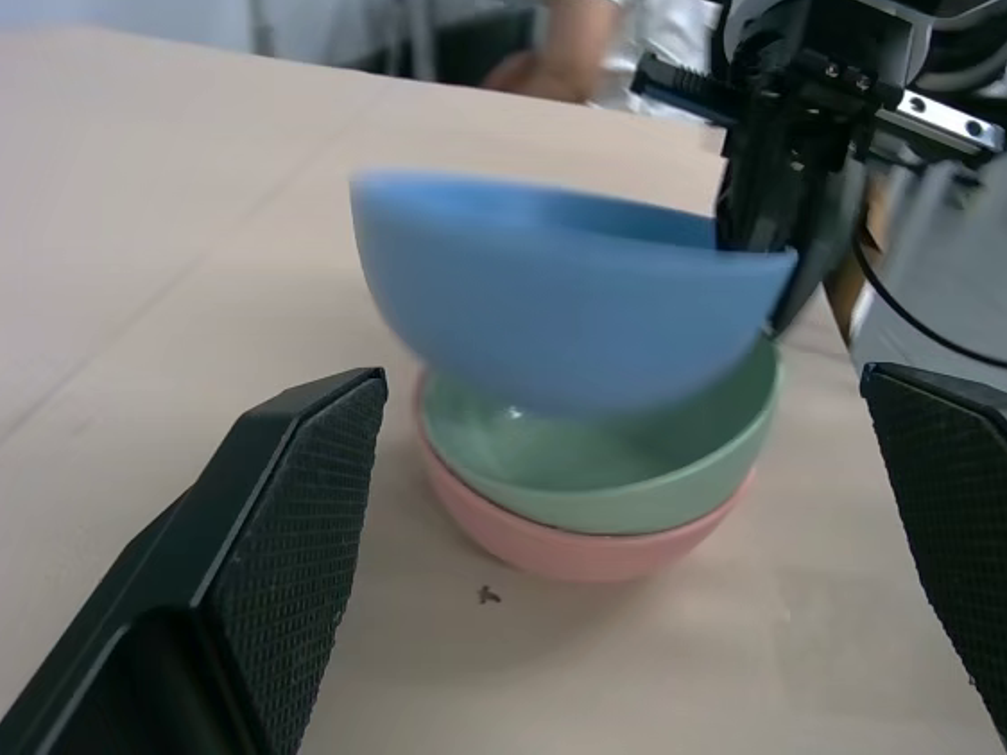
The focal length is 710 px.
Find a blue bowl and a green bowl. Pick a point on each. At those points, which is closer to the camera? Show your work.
Blue bowl: pixel (495, 316), depth: about 17.3 cm
Green bowl: pixel (619, 495), depth: about 20.3 cm
Compare the depths: 17.3 < 20.3
Closer to the camera: blue bowl
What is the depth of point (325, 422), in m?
0.08
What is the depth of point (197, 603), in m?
0.06
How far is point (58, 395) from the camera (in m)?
0.31
